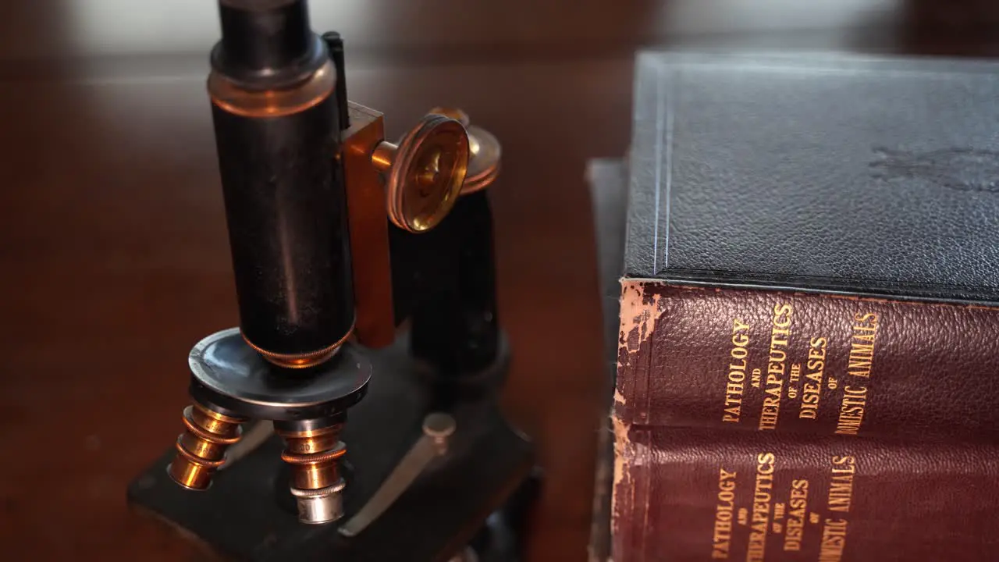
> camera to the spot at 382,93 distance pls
About 76.9 cm.
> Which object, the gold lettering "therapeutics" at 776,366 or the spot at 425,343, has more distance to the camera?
The spot at 425,343.
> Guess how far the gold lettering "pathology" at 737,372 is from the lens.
About 53.3 cm.
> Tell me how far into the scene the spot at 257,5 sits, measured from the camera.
About 45.4 cm.
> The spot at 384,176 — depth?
About 50.9 cm.
